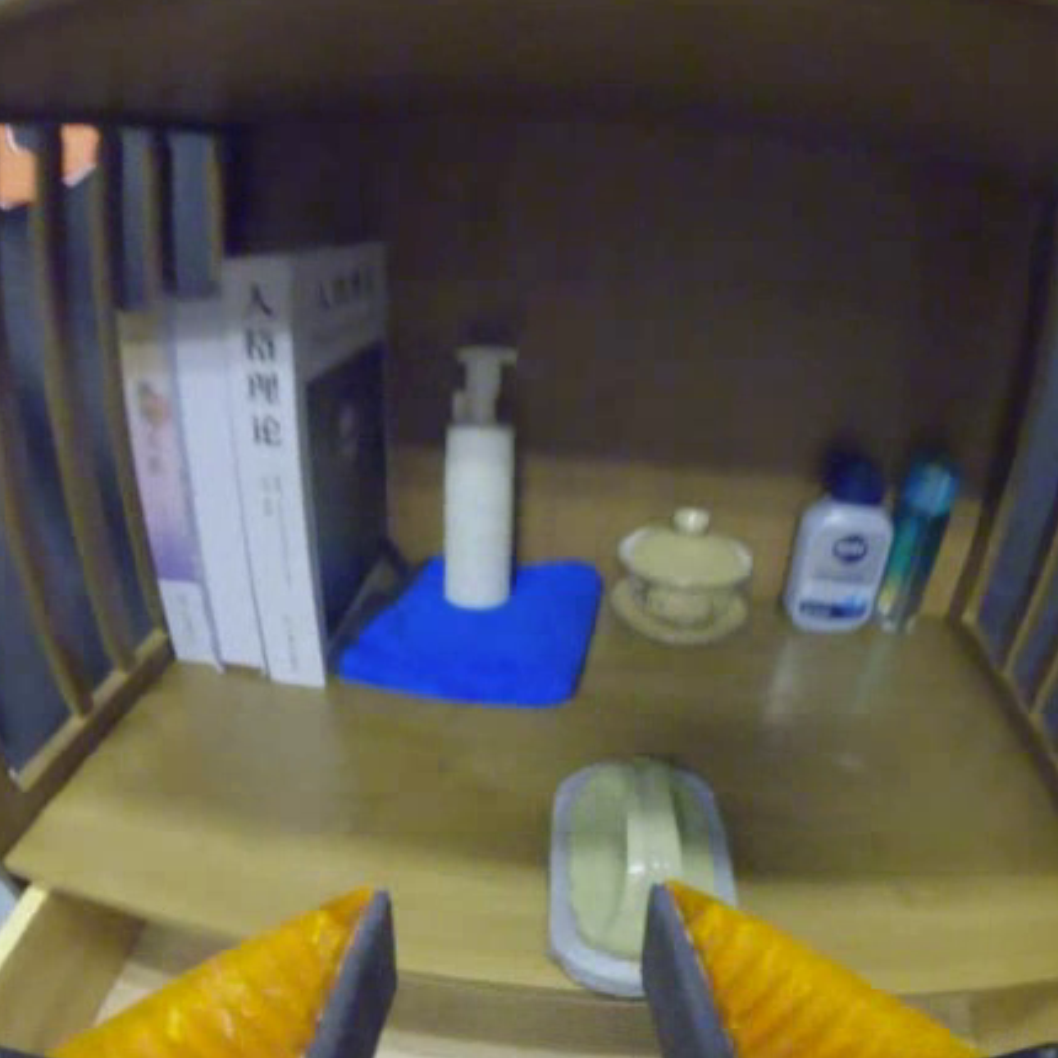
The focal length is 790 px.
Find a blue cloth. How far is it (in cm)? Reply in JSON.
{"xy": [488, 658], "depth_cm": 46.0}
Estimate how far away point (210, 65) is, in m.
0.230
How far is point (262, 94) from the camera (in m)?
0.297
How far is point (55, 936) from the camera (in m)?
0.298
